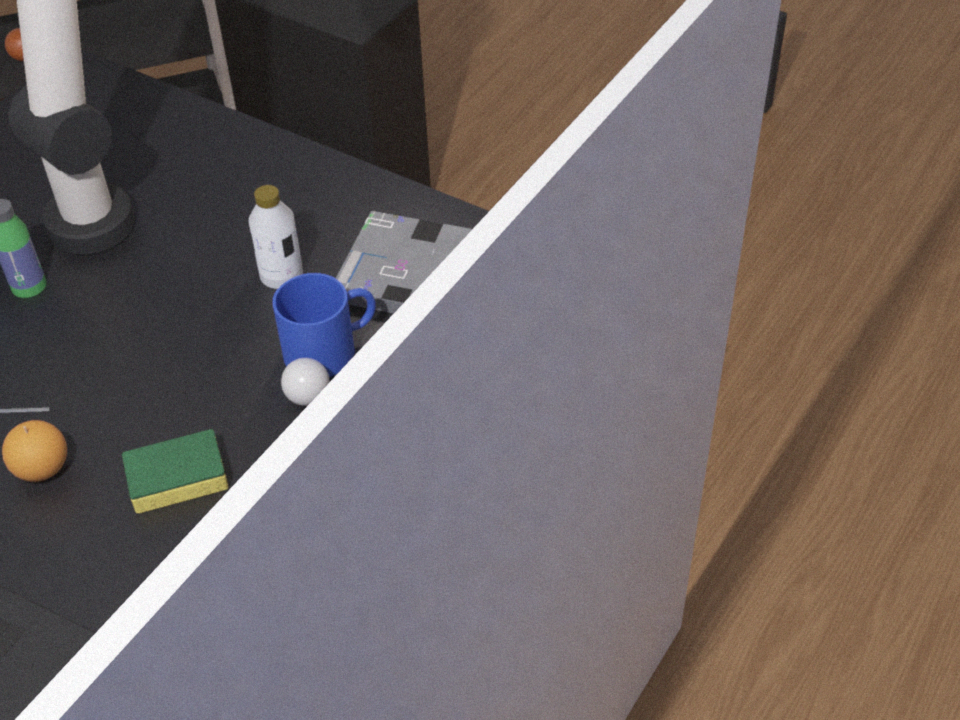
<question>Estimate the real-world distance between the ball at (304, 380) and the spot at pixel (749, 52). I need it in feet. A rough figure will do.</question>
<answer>roughly 2 feet</answer>
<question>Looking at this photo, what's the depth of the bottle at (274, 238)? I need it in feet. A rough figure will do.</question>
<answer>roughly 6 feet</answer>
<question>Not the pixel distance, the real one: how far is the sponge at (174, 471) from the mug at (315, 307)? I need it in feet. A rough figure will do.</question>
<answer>roughly 1 foot</answer>
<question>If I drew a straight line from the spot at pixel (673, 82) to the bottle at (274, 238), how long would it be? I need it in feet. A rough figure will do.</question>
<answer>roughly 2 feet</answer>
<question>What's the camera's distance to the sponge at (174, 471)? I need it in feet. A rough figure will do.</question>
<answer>roughly 5 feet</answer>
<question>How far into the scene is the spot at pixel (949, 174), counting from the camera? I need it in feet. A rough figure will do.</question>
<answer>roughly 10 feet</answer>
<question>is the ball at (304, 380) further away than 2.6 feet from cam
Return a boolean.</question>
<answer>true</answer>
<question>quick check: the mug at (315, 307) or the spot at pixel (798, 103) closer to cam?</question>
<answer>the mug at (315, 307)</answer>
